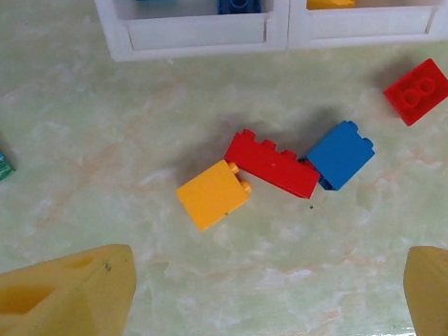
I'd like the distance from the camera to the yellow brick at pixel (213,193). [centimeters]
24.5 cm

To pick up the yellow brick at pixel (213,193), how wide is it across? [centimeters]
4.0 cm

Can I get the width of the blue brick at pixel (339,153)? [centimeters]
3.9 cm

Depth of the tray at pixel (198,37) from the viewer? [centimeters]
25.4 cm

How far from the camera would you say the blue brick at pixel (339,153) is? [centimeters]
25.8 cm

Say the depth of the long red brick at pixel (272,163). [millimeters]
252 mm

